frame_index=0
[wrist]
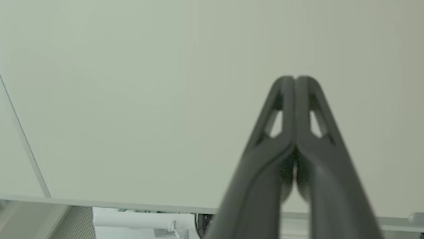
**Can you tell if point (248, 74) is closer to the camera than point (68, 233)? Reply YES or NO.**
YES

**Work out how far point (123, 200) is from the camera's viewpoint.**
about 1150 millimetres

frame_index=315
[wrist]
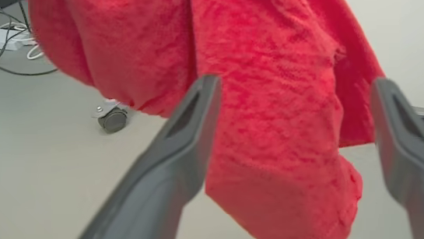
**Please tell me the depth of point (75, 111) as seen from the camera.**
about 1127 millimetres

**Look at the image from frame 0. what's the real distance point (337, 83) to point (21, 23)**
about 670 millimetres

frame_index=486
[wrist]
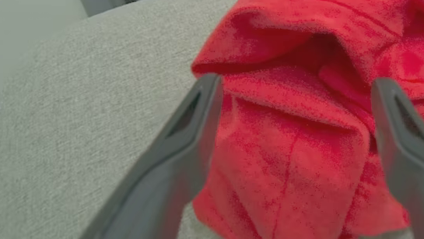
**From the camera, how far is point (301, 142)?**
about 125 millimetres

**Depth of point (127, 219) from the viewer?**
about 72 millimetres

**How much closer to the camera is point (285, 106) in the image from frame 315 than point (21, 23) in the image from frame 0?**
713 millimetres

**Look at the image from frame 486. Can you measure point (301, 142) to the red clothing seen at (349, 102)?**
about 21 millimetres

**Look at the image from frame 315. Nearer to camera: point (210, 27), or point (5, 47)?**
point (210, 27)

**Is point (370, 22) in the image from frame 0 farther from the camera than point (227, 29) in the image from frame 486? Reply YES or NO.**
YES

